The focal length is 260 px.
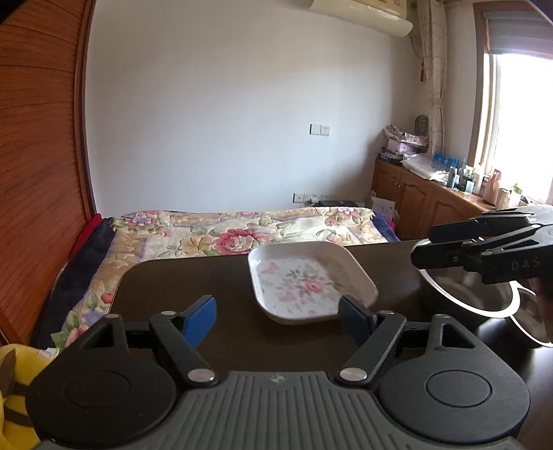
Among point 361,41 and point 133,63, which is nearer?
point 133,63

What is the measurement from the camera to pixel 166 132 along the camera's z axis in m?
1.63

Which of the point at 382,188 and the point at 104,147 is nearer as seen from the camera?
the point at 104,147

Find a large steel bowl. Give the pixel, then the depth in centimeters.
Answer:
(476, 294), 28.8 centimeters

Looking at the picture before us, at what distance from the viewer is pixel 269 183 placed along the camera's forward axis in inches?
79.13

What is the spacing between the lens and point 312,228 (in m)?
1.24

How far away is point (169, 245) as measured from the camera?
97.4 cm

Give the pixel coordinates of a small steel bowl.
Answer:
[528,322]

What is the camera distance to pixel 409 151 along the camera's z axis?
181.5 cm

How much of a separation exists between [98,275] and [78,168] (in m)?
0.46

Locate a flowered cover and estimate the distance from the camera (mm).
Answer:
[241,231], 1158 mm

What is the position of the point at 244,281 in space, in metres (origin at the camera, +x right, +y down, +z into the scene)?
(-0.042, 0.052, 0.311)

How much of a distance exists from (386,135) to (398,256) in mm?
1956

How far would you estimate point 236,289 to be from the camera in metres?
0.30

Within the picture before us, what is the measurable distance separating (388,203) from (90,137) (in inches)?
96.20

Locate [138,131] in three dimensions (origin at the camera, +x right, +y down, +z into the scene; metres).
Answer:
(-1.038, -0.799, 1.565)

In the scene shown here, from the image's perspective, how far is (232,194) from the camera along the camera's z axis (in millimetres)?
1987

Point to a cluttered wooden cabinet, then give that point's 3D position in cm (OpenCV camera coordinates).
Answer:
[432, 197], at (103.4, -28.6, 149.8)

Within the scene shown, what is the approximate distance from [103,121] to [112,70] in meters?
0.40

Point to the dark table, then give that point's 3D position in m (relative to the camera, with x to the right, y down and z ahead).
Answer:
[186,287], at (-0.112, 0.058, 0.293)

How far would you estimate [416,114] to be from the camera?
1911 mm
